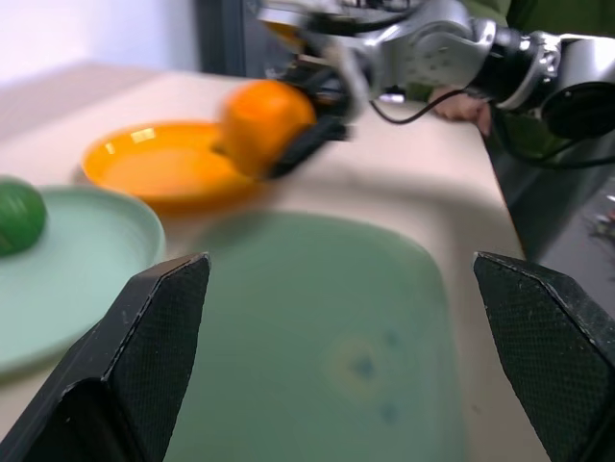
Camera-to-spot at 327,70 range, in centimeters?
29.4 cm
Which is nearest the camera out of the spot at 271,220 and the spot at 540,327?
the spot at 540,327
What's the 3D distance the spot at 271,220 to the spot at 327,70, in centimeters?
14.1 cm
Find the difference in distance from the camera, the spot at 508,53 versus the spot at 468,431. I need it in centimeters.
10.6 cm
